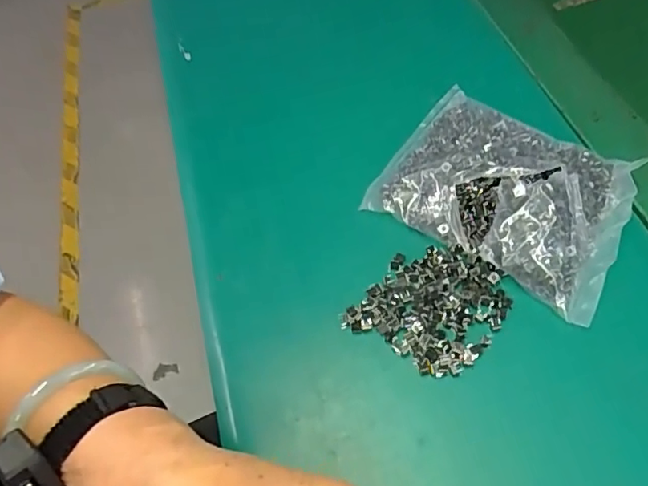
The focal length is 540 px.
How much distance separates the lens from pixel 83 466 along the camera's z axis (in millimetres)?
231

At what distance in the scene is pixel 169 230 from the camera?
1.893 meters

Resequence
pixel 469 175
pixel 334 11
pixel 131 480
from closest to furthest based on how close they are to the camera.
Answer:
pixel 131 480, pixel 469 175, pixel 334 11

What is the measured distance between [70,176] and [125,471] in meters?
1.506

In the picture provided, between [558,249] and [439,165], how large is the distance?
9.9cm

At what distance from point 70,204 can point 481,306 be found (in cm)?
141.1

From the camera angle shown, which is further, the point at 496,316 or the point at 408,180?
the point at 408,180

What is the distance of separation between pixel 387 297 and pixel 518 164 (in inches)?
5.19

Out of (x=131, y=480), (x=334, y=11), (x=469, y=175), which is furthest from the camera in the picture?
(x=334, y=11)

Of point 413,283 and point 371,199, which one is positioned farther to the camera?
point 371,199

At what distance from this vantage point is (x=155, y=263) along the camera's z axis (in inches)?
76.96

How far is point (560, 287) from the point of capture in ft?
1.071

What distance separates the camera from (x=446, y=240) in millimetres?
359

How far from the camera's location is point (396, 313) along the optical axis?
1.098 feet

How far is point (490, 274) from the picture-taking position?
342 millimetres

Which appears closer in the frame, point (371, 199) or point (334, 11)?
point (371, 199)

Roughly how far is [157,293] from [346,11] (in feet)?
4.516

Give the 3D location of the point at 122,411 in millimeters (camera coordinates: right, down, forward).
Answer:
(-88, 74, 244)

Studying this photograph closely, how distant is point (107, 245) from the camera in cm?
193.0

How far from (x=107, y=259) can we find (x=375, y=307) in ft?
5.905

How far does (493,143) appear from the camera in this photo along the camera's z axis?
380 millimetres

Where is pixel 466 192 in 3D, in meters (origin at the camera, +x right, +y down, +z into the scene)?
(0.098, -0.035, 0.364)

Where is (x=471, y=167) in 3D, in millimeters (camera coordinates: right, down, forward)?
(103, -53, 368)
